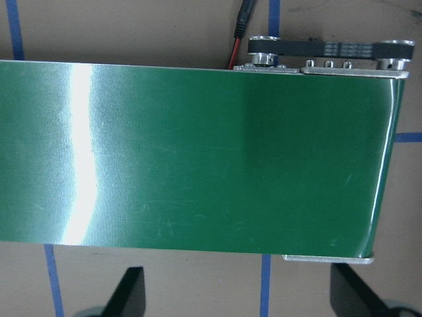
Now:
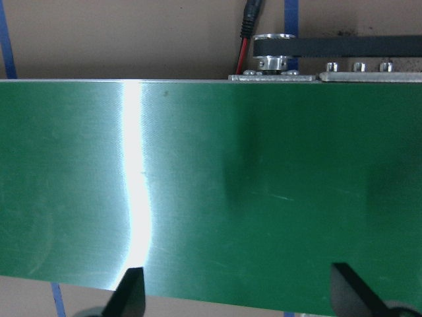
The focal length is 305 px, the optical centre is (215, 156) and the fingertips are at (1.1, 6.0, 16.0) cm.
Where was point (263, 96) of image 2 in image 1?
[261, 83]
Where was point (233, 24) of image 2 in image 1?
[227, 26]
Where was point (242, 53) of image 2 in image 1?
[235, 50]
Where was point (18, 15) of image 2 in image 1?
[30, 5]
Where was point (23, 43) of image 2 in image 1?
[33, 30]
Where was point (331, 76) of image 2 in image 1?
[311, 70]
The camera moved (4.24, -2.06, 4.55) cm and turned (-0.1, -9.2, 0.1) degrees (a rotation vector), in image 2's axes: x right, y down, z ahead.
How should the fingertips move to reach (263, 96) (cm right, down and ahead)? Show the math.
In image 1: (261, 83)
Lens distortion: small
Corrected for the turn = (261, 83) rotated by (0.1, 9.2, -0.1) degrees = (313, 79)
Disparity in x = 313 - 263 = 50 px
Pixels from centre = 313 - 215 = 98 px
Depth = (focal length * move right - pixels from centre * move ahead) / disparity = (305 * 4.24 - 98 * 4.55) / 50 = (1293.2 - 445.9) / 50 = 847.3 / 50 = 16.9 cm
Right of the camera = (x - centre x) * depth / focal length = (263 - 215) * 16.9 / 305 = 2.7 cm
Down from the camera = (y - centre y) * depth / focal length = (96 - 156) * 16.9 / 305 = -3.3 cm
Offset = (right, down, depth) - fingertips = (2.7, -3.3, 16.9) - (1.1, 6.0, 16.0) = (1.6, -9.3, 0.9) cm
Between the fingers? no
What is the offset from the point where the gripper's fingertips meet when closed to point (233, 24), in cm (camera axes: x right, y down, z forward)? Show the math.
In image 1: (227, 26)
Lens distortion: small
Corrected for the turn = (227, 26) rotated by (0.1, 9.2, -0.1) degrees = (277, 23)
Disparity in x = 277 - 233 = 44 px
Pixels from centre = 277 - 215 = 62 px
Depth = (focal length * move right - pixels from centre * move ahead) / disparity = (305 * 4.24 - 62 * 4.55) / 44 = (1293.2 - 282.1) / 44 = 1011.1 / 44 = 23.0 cm
Right of the camera = (x - centre x) * depth / focal length = (233 - 215) * 23.0 / 305 = 1.4 cm
Down from the camera = (y - centre y) * depth / focal length = (24 - 156) * 23.0 / 305 = -10.0 cm
Offset = (right, down, depth) - fingertips = (1.4, -10.0, 23.0) - (1.1, 6.0, 16.0) = (0.3, -16.0, 7.0) cm
Between the fingers? no
